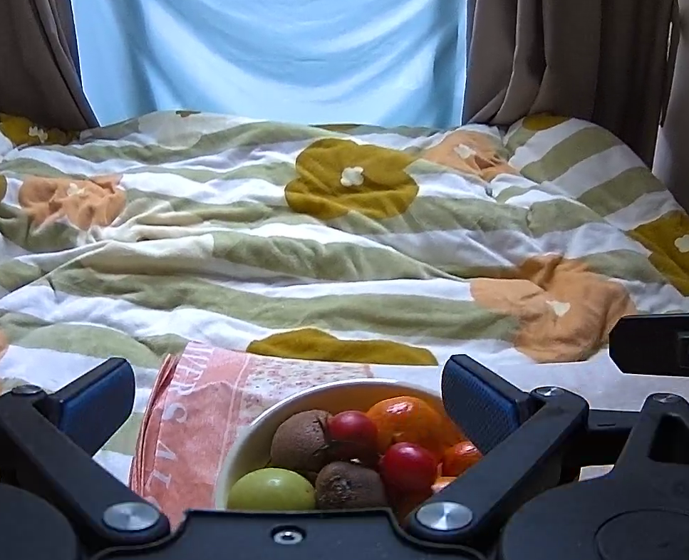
I'd like the distance from the camera to the surface at column 548, row 41.

approx. 112 cm

Could you check if the surface at column 244, row 152 is closer to the camera than 200 cm?

yes

Calculate the distance from the surface at column 469, row 10 to the surface at column 370, row 442.

approx. 124 cm

distance from camera to the surface at column 63, row 484?

approx. 7 cm

